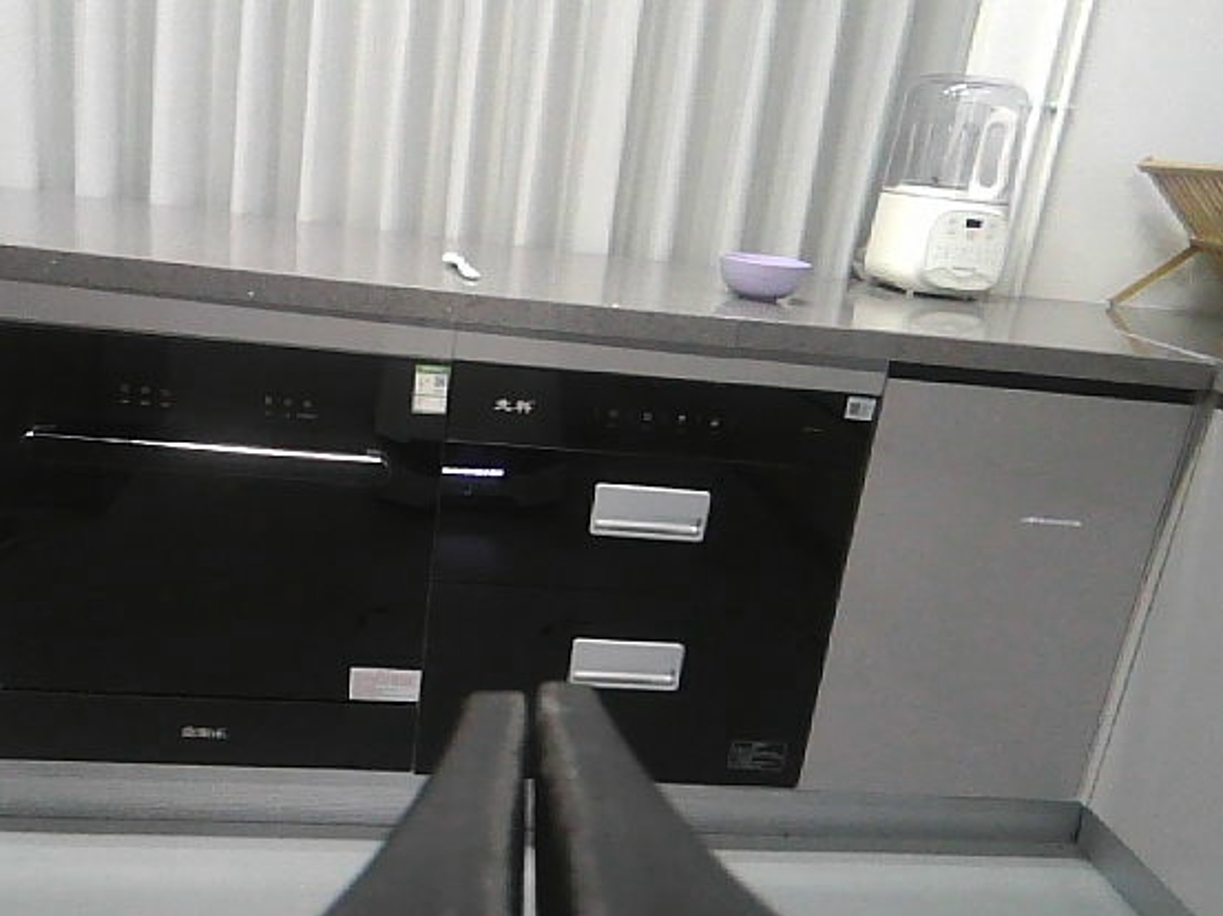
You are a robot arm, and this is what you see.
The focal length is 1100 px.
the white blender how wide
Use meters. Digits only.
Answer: 0.22
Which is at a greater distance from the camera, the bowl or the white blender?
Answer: white blender
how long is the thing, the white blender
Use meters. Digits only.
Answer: 0.35
